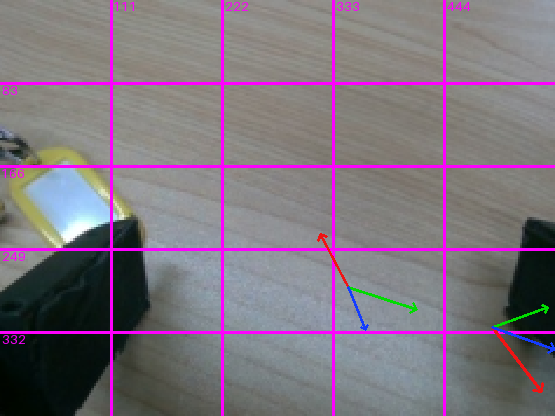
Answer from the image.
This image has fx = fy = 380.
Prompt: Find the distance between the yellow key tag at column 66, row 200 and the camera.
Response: 11.0cm

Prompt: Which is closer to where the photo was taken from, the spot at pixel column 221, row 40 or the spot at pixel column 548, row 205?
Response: The spot at pixel column 548, row 205

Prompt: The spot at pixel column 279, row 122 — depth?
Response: 12.2cm

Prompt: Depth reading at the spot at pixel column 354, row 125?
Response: 12.1cm

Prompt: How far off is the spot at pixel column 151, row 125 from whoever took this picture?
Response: 12.3cm

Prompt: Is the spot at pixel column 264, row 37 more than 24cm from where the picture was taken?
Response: No

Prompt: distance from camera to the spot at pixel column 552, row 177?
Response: 11.1cm

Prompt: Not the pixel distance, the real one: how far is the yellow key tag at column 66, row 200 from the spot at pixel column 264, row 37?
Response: 8.8cm

